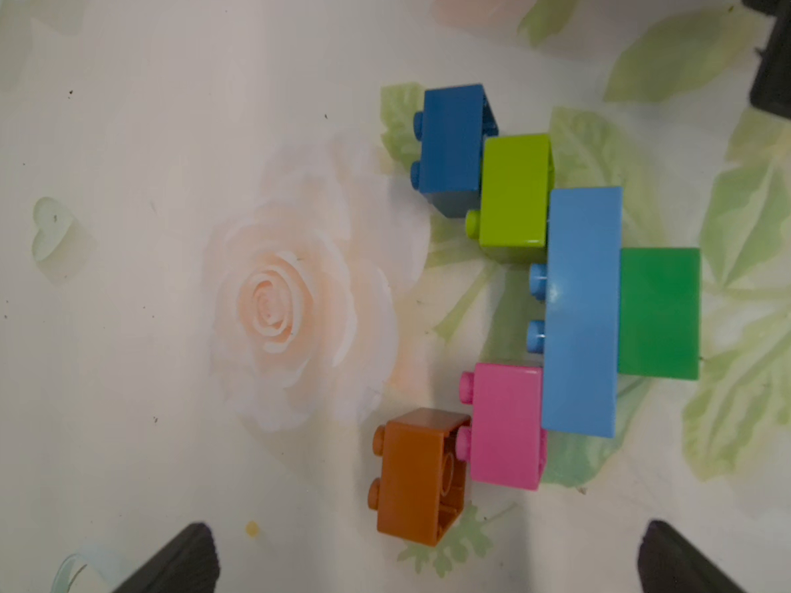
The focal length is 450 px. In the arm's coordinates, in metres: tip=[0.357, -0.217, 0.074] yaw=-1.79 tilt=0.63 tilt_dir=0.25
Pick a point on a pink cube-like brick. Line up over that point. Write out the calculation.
Pink cube-like brick: at (501, 446)
Where the gripper would land: (474, 489)
Gap right in the picture ≈ 0.007 m
Gap up in the picture ≈ 0.013 m
Picture right, in the arm's axes = (cos(yaw), sin(yaw)) = (cos(-1.79), sin(-1.79)) = (-0.217, -0.976)
Picture up, in the arm's axes = (-sin(yaw), cos(yaw)) = (0.976, -0.217)
Move = gap right × picture right + gap up × picture up = 0.007 × (-0.217, -0.976) + 0.013 × (0.976, -0.217) = (0.011, -0.010) m
Target = tip + move = (0.357, -0.217) + (0.011, -0.010) = (0.368, -0.227) m
Length of the move = √(0.011² + (-0.010)²) = 0.015 m
Lined up already (within 0.02 m)? 0.015 < 0.02, so yes
